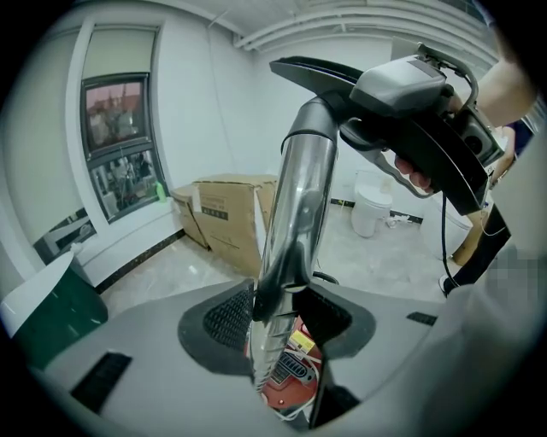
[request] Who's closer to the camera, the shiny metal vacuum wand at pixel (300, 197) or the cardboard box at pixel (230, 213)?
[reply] the shiny metal vacuum wand
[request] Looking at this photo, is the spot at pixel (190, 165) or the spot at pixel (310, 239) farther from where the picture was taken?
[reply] the spot at pixel (190, 165)
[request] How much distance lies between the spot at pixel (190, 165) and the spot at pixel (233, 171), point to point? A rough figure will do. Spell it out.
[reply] twenty-five inches
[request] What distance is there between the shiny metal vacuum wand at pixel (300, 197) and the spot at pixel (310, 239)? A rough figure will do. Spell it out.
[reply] one inch
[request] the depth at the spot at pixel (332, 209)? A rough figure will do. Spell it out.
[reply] sixty-eight inches
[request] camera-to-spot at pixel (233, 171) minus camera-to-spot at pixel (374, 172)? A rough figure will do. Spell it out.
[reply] seventeen inches
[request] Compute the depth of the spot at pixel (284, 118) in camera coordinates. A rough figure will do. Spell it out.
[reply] sixty-four inches
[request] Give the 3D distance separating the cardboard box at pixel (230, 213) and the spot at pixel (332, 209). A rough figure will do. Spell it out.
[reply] sixty inches
